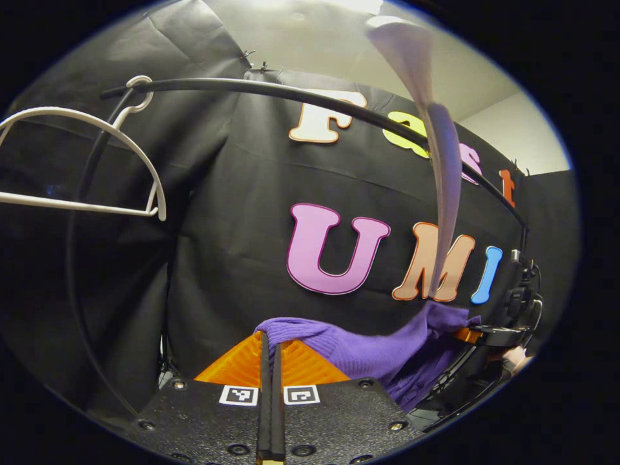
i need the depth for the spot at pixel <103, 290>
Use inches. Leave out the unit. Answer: 10.3
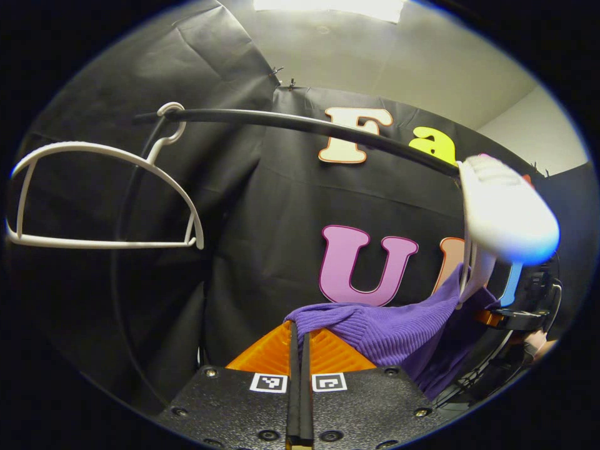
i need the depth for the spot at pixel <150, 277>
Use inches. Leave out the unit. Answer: 13.5
